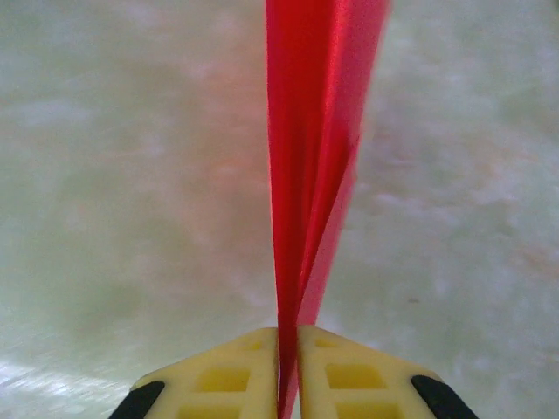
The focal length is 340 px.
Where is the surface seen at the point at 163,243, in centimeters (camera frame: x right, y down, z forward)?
(-5.0, 1.4, 14.5)

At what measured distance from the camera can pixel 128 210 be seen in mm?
138

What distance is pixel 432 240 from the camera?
221mm

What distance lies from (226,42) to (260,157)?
0.055 metres

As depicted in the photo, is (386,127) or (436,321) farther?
(436,321)

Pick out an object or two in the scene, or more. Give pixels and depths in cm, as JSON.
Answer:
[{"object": "paper plane", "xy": [319, 149], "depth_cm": 18.0}]

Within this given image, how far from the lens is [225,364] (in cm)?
7.1

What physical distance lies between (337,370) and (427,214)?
0.564 feet

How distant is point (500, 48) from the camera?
0.252 m

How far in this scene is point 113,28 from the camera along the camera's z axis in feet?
0.440

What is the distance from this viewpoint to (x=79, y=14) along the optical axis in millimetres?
129

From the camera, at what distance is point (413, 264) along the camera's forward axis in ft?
0.701

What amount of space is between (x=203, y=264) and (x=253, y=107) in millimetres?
77

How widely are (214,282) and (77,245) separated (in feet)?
0.189

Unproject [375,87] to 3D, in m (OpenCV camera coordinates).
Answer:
(0.054, -0.071, 0.197)

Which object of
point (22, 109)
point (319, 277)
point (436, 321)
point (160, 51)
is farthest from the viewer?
point (436, 321)

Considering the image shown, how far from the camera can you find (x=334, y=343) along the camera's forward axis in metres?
0.079

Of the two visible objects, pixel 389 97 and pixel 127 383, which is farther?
pixel 389 97
